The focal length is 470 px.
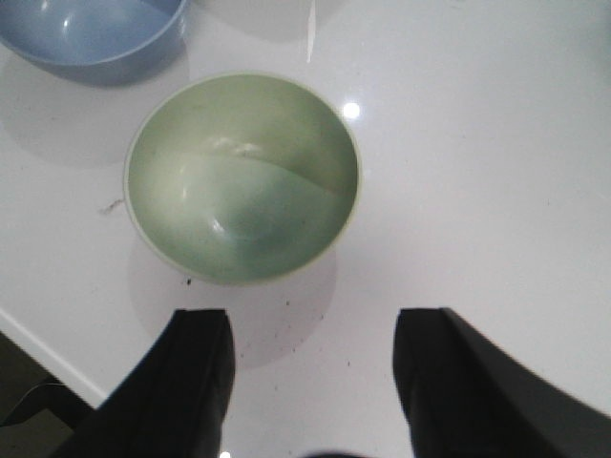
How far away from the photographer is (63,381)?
0.930 feet

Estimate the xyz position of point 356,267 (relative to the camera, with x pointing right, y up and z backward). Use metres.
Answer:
(0.036, -0.033, -0.309)

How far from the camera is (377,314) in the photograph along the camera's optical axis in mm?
300

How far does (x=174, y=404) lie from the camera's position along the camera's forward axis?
8.1 centimetres

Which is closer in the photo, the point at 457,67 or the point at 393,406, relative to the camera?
the point at 393,406

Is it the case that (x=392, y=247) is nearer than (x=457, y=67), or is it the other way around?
(x=392, y=247)

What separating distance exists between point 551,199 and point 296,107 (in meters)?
0.190

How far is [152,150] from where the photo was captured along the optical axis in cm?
27.1

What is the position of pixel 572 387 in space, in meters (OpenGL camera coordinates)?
(0.166, -0.104, -0.291)

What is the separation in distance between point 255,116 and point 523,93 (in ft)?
0.678

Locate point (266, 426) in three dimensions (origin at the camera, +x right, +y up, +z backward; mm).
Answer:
(-21, -122, -278)

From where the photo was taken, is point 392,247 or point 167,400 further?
point 392,247

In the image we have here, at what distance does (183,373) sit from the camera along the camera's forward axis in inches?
3.49

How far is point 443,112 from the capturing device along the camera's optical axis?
0.348m

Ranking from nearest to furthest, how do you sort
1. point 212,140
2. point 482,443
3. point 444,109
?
1. point 482,443
2. point 212,140
3. point 444,109

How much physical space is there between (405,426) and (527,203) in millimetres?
170

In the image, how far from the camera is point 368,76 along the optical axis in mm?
355

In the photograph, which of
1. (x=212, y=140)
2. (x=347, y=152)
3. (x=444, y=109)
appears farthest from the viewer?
(x=444, y=109)

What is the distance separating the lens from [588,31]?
0.376 m

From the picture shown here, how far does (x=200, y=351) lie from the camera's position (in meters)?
0.095

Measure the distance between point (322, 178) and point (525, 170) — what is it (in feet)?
0.498

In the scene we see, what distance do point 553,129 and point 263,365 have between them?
0.265 metres

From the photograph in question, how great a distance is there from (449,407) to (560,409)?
1.7cm
